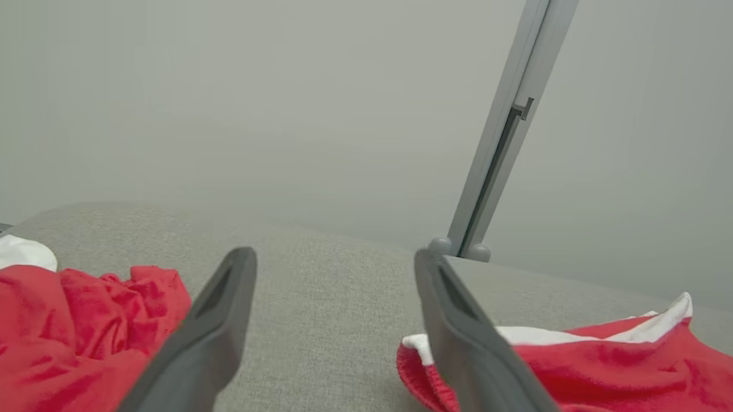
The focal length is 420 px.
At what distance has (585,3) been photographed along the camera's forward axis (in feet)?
2.036

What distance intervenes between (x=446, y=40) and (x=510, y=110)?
157 mm

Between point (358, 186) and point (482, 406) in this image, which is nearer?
point (482, 406)

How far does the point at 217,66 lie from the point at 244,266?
26.42 inches

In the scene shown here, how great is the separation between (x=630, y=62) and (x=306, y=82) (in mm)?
493

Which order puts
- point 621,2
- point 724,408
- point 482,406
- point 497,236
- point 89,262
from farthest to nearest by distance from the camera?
point 497,236
point 621,2
point 89,262
point 724,408
point 482,406

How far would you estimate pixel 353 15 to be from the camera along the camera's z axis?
640 mm

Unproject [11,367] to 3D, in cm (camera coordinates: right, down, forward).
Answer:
(-16.7, 7.5, 18.1)

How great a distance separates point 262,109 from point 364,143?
180 mm

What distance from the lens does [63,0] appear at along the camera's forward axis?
0.653m

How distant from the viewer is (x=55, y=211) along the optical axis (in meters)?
0.452

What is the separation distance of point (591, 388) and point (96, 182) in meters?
0.870

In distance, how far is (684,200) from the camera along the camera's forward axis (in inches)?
28.56

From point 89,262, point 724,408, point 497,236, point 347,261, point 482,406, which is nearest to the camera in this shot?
point 482,406

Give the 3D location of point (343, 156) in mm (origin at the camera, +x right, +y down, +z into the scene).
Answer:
(-40, -85, 733)

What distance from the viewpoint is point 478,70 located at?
2.171 ft

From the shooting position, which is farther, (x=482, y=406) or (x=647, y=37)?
(x=647, y=37)

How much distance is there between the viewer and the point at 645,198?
0.730 m

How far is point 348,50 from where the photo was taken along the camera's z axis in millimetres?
661

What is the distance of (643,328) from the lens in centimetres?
31.5

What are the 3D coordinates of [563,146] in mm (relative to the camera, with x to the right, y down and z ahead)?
(323, -96, 706)

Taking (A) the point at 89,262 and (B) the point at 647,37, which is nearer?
(A) the point at 89,262

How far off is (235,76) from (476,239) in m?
0.510
